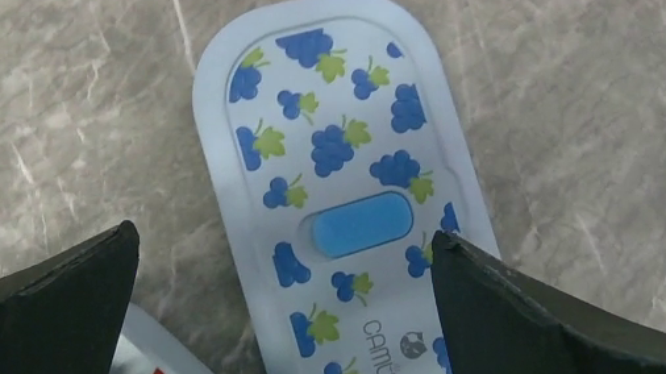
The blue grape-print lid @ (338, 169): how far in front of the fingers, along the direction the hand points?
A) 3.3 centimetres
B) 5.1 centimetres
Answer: B)
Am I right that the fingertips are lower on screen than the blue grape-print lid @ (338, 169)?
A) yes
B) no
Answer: A)
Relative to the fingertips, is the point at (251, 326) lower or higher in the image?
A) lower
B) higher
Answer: A)
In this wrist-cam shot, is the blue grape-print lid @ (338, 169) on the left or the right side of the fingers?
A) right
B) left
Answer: A)
